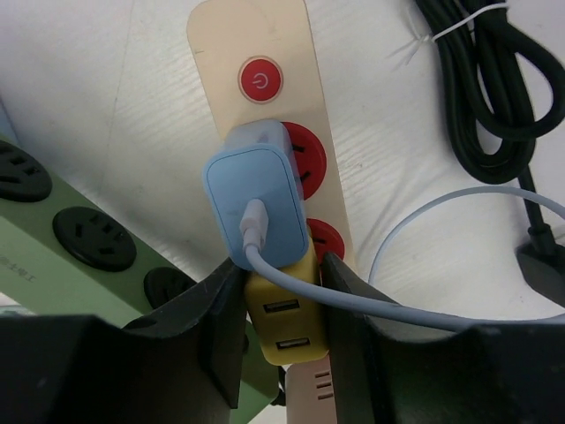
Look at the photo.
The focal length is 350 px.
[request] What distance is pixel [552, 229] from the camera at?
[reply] Relative to the camera, pixel [552, 229] sits at a depth of 220 mm.
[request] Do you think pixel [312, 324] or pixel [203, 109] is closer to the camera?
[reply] Measured from the camera, the closer of pixel [312, 324] and pixel [203, 109] is pixel [312, 324].
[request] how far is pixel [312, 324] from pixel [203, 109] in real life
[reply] The 3D distance between pixel [203, 109] and pixel [312, 324] comes to 143 mm.
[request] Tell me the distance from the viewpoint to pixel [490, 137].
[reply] The scene depth at pixel [490, 137] is 192 mm.
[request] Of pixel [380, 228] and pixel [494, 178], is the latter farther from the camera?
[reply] No
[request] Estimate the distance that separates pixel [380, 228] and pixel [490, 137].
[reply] The real-world distance between pixel [380, 228] and pixel [490, 137] is approximately 79 mm.
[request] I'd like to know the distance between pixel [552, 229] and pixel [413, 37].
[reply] The estimated distance from pixel [413, 37] to pixel [552, 229] is 151 mm.
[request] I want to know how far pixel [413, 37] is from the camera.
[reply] The estimated depth of pixel [413, 37] from the camera is 176 mm.
